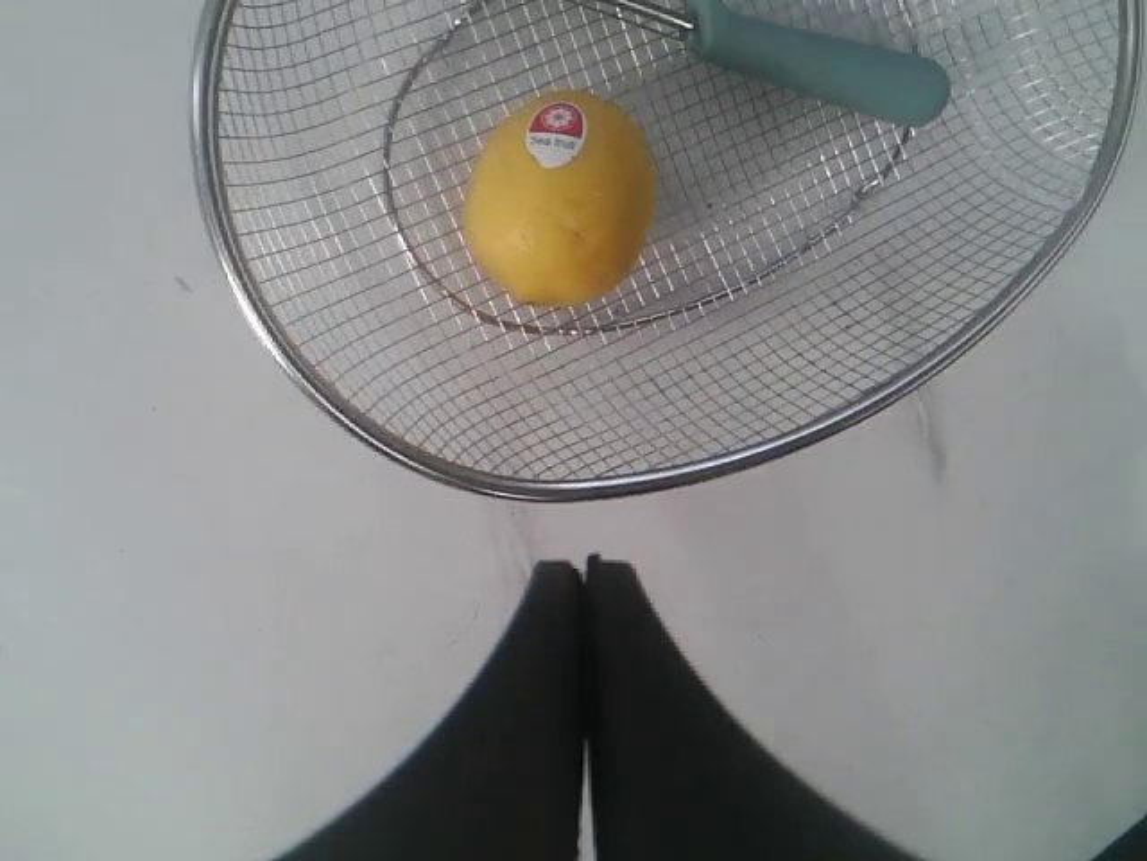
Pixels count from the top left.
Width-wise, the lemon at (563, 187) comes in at 5.2cm.
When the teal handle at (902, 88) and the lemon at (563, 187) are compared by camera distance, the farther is the teal handle.
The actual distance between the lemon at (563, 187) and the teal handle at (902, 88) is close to 14.6cm.
